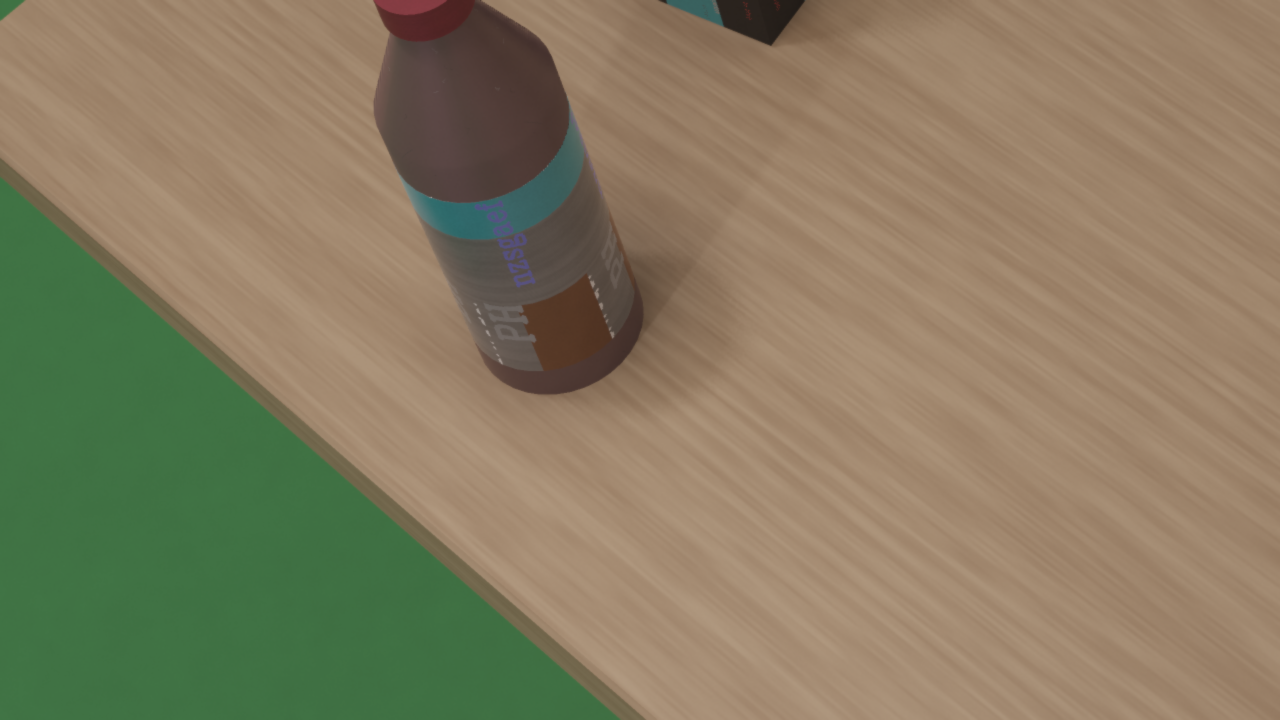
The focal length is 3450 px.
- Work out how far the bottle @ 506,193 is from the camera's viewpoint. Say it as you would aloud.
- One hundred eight centimetres.
- What's the camera depth reading for the spot at pixel 1143,73? Say it as you would aloud.
- One hundred twenty centimetres.
- Give me the range from the camera to the spot at pixel 1011,176. Say it as you would aloud.
- One hundred nineteen centimetres.
- Checking: how far is the spot at pixel 365,153 from my camera right now? Say it as you would aloud.
- One hundred twenty-five centimetres.
- The spot at pixel 421,528 and the spot at pixel 36,455: which one is nearer to the camera?
- The spot at pixel 421,528.
- Depth of the spot at pixel 433,140 from the viewer? Say it as you would aloud.
- One hundred seven centimetres.
